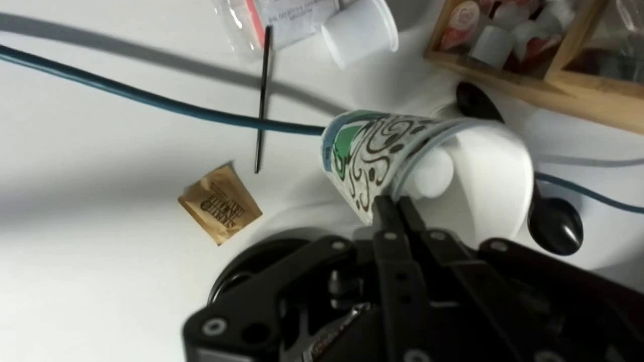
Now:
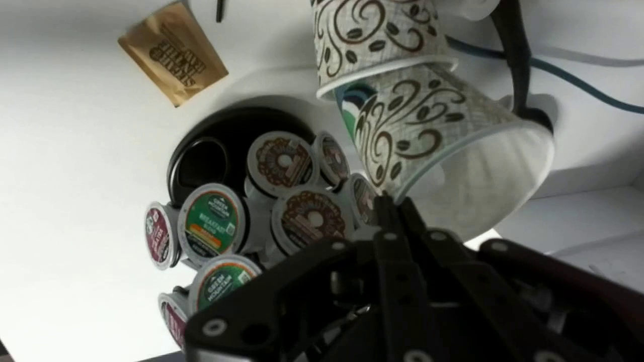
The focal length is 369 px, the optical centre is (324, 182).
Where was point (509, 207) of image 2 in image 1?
hidden
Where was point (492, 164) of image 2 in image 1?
hidden
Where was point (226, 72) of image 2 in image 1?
[261, 213]
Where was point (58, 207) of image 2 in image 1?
[110, 341]
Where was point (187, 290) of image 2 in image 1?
out of view
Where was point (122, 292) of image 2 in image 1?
out of view
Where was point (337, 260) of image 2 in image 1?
on the gripper
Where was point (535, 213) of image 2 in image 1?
hidden
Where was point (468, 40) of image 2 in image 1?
hidden
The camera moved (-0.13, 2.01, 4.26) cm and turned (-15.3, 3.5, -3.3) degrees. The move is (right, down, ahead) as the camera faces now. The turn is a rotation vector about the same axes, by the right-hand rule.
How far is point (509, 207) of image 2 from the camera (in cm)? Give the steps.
In image 1: hidden, so can't triangulate
Depth ≈ 19.9 cm
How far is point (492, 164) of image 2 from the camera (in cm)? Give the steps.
In image 1: hidden, so can't triangulate
Depth ≈ 19.9 cm
